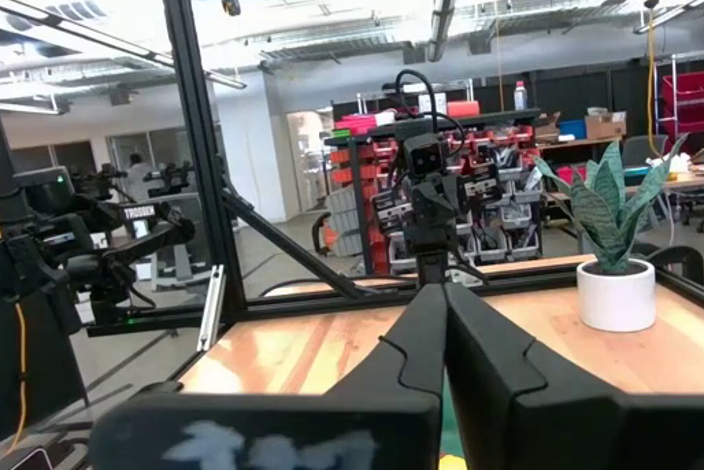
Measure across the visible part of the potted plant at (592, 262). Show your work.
Real span ≈ 22.4 cm
Edges: (586, 324), (603, 156)
Span in pixels = sqrt((603 - 586)^2 + (324 - 156)^2) = 169 px
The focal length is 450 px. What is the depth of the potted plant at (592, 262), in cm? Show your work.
Depth = focal length * real span / span in pixels = 450 * 22.4 / 169 = 59.6 cm
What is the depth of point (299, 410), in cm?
3.5
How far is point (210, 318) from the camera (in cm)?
71.4
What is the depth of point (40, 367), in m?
2.130
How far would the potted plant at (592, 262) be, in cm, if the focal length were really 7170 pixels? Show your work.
Depth = focal length * real span / span in pixels = 7170 * 22.4 / 169 = 950.3 cm
